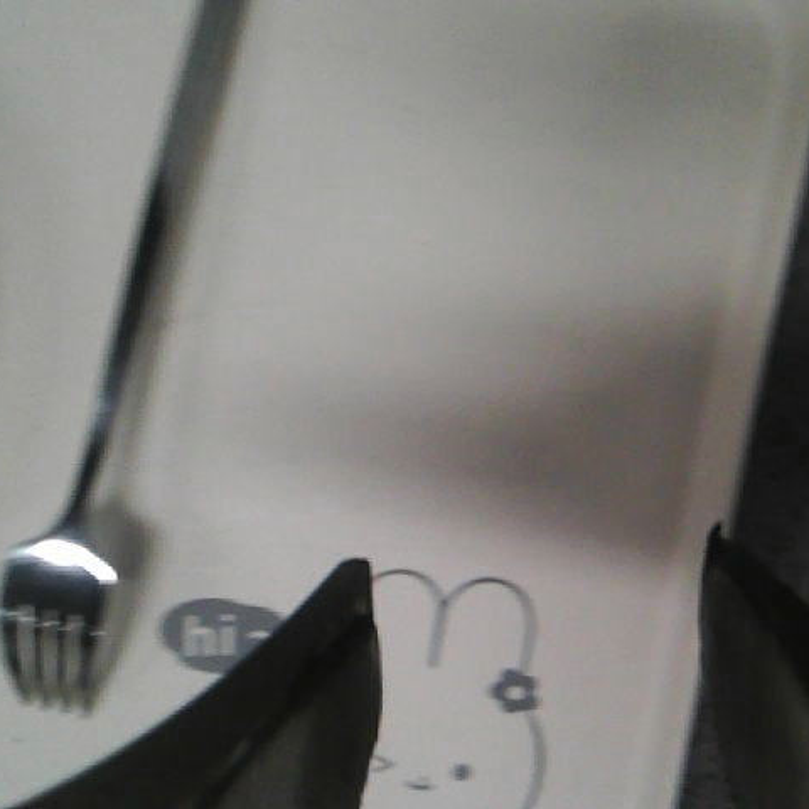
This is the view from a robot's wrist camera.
depth of the tray located at (498, 253) 19.7 centimeters
how far is the fork located at (91, 474) in front of gripper along the direction its pointing 7.8 centimeters
Distance and direction, both horizontal and vertical, from the gripper's aim to the tray located at (498, 253)? Left by 1.0 centimeters, up by 3.1 centimeters
Find the left/right offset of the fork located at (91, 474) relative to the tips of the gripper. Left by 10.5 centimeters
